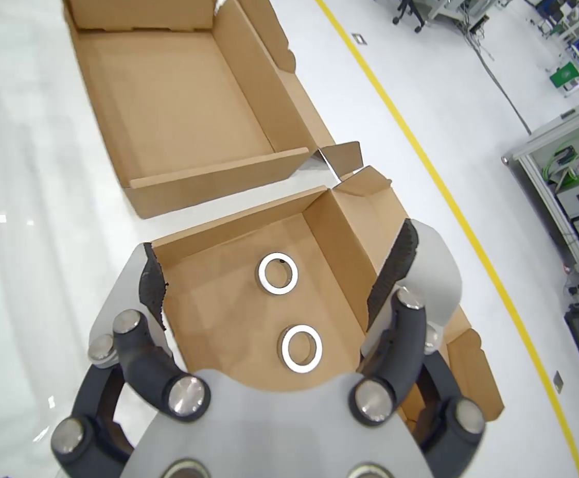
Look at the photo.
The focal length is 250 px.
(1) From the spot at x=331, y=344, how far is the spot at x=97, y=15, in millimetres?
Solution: 537 mm.
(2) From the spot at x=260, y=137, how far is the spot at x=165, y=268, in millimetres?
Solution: 231 mm.
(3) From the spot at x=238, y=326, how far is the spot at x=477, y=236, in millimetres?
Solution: 2051 mm.
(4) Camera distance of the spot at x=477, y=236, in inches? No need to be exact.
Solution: 69 in.
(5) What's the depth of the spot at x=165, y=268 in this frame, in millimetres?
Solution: 259 mm.
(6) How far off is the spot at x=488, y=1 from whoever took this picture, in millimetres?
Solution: 2915 mm.
